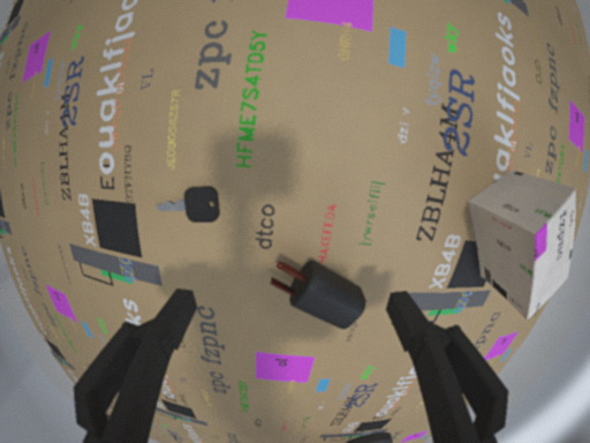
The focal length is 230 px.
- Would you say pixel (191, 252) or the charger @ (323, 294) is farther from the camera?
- Pixel (191, 252) is more distant.
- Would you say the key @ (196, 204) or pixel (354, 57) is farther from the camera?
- The key @ (196, 204) is more distant.
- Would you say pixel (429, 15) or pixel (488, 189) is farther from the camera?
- Pixel (488, 189) is more distant.
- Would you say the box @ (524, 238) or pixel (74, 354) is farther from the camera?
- Pixel (74, 354) is more distant.
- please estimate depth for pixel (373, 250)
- 15.3 centimeters or so.
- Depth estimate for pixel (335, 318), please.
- Its depth is about 13.5 centimeters.
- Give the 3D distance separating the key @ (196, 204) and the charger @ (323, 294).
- About 9.5 centimeters apart.
